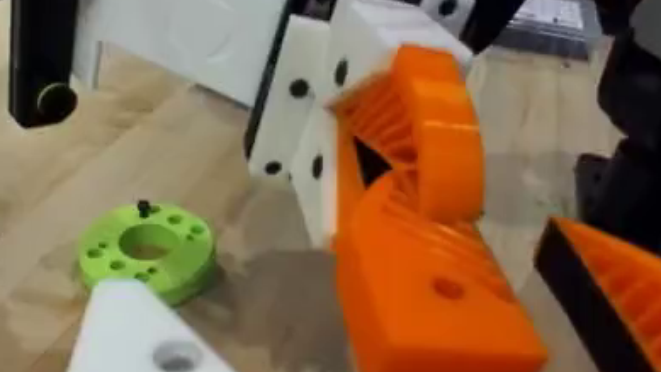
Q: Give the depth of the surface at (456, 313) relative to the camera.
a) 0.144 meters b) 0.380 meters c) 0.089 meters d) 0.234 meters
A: a
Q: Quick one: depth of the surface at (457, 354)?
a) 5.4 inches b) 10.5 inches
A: a
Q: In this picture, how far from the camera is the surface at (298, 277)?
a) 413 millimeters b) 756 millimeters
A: a
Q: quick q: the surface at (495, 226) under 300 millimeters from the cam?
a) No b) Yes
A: a
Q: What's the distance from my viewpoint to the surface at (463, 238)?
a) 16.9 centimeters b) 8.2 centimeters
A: a
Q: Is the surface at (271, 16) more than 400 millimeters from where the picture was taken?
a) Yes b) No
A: b
